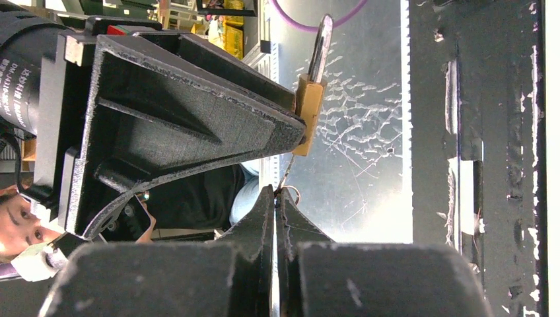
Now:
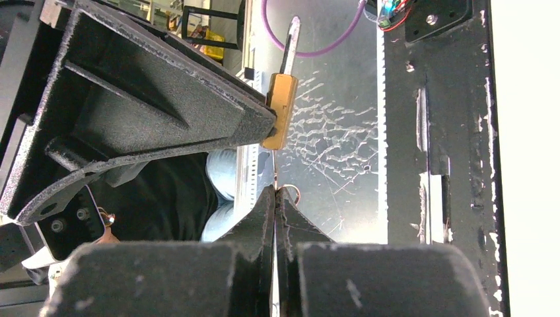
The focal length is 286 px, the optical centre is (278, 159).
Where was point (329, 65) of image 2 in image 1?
[348, 35]
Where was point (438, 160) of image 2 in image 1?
[469, 144]
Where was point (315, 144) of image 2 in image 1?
[335, 123]
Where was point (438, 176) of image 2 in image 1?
[470, 161]
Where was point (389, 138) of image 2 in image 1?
[415, 118]
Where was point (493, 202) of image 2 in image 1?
[534, 194]
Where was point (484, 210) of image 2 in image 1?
[523, 202]
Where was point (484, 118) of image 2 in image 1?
[528, 96]
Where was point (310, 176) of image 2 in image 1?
[332, 157]
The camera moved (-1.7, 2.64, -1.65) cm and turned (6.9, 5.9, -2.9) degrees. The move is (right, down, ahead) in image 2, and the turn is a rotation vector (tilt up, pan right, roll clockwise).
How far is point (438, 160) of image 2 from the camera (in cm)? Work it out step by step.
In image 1: (469, 144)
Lens distortion: small
With the camera's turn undone = (469, 144) rotated by (-6.9, -5.9, 2.9) degrees = (429, 187)
Shift in y = 187 − 160 = 27 px
Pixels from centre = 187 − 159 = 28 px
Depth = (focal length × move down − pixels from centre × move ahead) ÷ shift = (286 × 2.64 − 28 × (-1.65)) ÷ 27 = (755.04 − (-46.2)) ÷ 27 = 801.24 ÷ 27 = 29.7 cm
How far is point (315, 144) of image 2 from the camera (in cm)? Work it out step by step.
In image 1: (335, 123)
Lens distortion: small
With the camera's turn undone = (335, 123) rotated by (-6.9, -5.9, 2.9) degrees = (305, 160)
Shift in y = 160 − 144 = 16 px
Pixels from centre = 160 − 159 = 1 px
Depth = (focal length × move down − pixels from centre × move ahead) ÷ shift = (286 × 2.64 − 1 × (-1.65)) ÷ 16 = (755.04 − (-1.65)) ÷ 16 = 756.69 ÷ 16 = 47.3 cm
